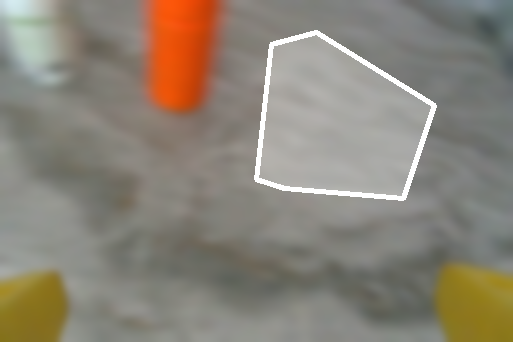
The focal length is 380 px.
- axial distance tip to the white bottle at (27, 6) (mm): 189
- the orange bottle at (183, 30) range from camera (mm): 246
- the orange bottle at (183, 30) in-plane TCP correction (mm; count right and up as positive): [-42, 35]
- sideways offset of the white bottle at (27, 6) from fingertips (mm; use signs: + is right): -144
